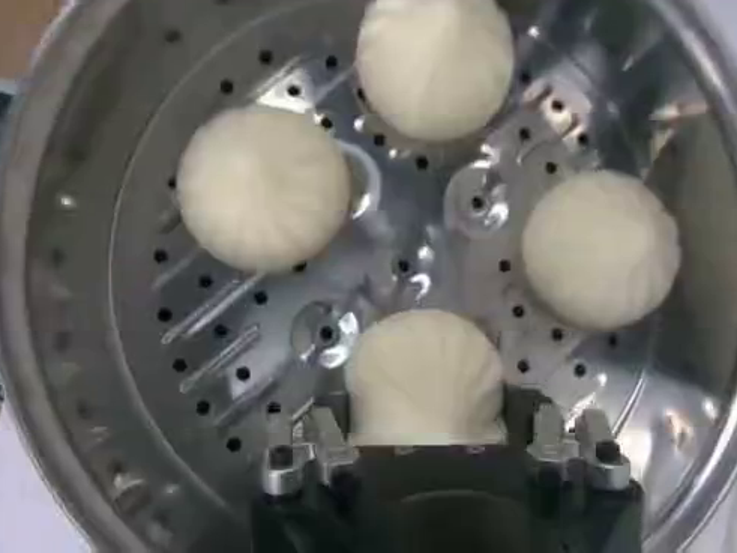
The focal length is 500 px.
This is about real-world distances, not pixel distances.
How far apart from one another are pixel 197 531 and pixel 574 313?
19.7cm

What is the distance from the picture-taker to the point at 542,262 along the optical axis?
0.773 feet

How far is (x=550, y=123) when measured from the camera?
26.0 centimetres

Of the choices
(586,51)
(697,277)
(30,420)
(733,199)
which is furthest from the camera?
(586,51)

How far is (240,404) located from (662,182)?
0.232 m

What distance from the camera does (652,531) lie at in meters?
0.175

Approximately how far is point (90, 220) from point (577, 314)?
22.8 cm

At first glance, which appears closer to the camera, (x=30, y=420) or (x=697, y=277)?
(x=30, y=420)

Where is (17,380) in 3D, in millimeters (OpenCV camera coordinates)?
(-116, 35, 172)

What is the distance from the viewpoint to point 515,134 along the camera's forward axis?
259 millimetres

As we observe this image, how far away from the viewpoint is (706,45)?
18.5 cm

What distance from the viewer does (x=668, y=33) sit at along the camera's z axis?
19.5 centimetres

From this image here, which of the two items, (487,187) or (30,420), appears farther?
(487,187)

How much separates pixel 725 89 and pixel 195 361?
10.22 inches

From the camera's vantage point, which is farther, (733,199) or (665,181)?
(665,181)

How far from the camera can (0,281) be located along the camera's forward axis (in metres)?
0.176

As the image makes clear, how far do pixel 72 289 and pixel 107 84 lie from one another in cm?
8.5

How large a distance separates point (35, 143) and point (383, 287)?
6.04 inches

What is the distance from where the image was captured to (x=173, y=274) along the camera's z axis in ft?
0.823

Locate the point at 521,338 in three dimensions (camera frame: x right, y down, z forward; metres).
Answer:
(0.082, 0.033, 0.258)

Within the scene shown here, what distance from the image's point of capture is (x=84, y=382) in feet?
0.694

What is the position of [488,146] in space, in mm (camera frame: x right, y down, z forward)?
(64, -68, 259)

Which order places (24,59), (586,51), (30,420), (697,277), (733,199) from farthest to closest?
1. (24,59)
2. (586,51)
3. (697,277)
4. (733,199)
5. (30,420)
